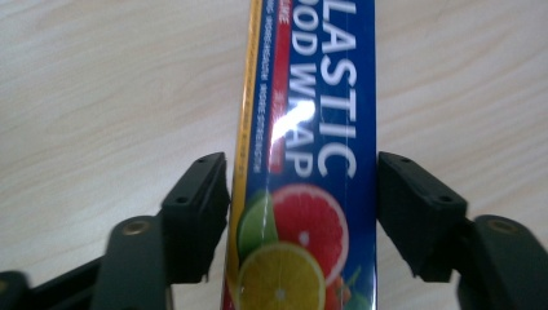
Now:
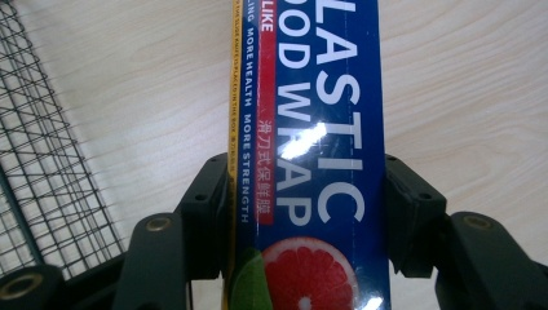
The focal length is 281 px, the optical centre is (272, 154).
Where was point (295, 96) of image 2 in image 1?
moved
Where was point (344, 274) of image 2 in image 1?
moved
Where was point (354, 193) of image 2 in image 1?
moved
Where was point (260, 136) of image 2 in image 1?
moved
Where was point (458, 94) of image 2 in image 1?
[532, 155]
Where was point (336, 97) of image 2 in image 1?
moved
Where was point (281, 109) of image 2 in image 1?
moved
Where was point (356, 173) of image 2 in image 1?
moved
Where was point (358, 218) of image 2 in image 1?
moved
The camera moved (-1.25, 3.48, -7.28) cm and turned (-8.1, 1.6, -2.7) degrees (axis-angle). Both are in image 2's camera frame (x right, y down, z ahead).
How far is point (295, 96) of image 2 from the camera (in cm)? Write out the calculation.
Same point in image 1: it moved, so can't triangulate
Depth ≈ 8.5 cm
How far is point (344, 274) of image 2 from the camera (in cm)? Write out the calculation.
Same point in image 1: it moved, so can't triangulate
Depth ≈ 7.5 cm
